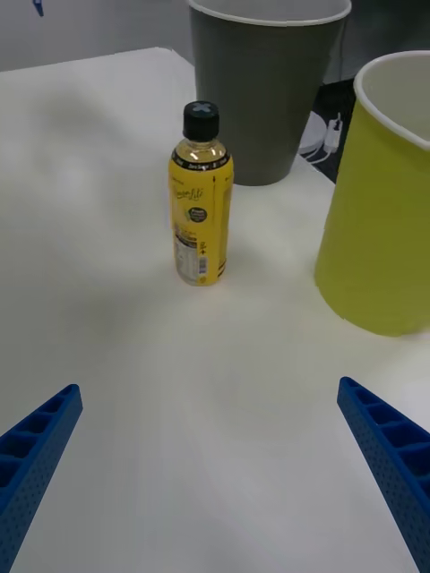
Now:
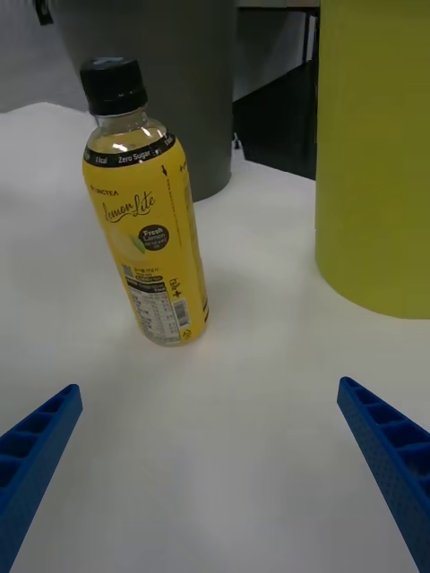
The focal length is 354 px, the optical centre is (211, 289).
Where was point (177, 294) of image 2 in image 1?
[203, 252]
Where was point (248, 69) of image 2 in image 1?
[384, 44]
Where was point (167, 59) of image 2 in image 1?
[259, 80]
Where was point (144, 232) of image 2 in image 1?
[192, 210]
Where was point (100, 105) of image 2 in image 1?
[189, 132]
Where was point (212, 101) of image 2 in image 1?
[286, 116]
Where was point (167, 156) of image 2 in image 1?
[218, 170]
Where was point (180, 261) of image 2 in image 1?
[210, 233]
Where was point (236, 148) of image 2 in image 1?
[336, 129]
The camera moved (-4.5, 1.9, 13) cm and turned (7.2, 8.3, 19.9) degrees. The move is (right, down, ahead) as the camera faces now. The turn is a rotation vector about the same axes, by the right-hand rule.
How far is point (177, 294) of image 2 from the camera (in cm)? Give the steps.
Same point in image 1: (203, 252)
Lens distortion: small
Without the rotation = (203, 252) rotated by (-7.2, -8.3, -19.9) degrees = (148, 309)
Disparity in x = 148 - 177 = -29 px
Pixels from centre = 148 - 211 = -63 px
Depth = (focal length · move right - pixels from centre · move ahead) / disparity = (354 · (-4.5) - (-63) · 13) / (-29) = (-1593 - (-819)) / (-29) = -774 / (-29) = 26.7 cm
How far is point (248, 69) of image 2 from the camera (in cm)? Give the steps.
Same point in image 1: (384, 44)
Lens distortion: too large to triangulate
Estimated depth ≈ 264.5 cm
